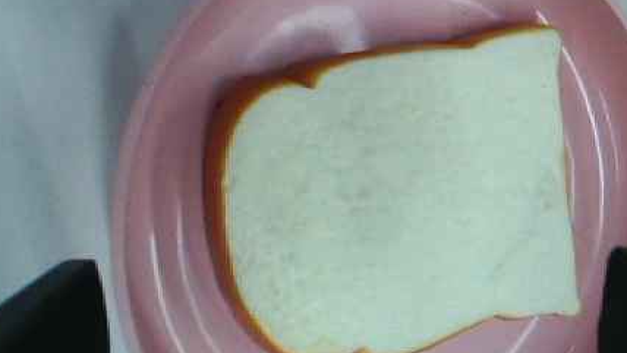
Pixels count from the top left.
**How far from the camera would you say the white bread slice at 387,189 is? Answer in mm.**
232

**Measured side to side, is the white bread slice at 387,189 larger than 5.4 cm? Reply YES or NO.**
YES.

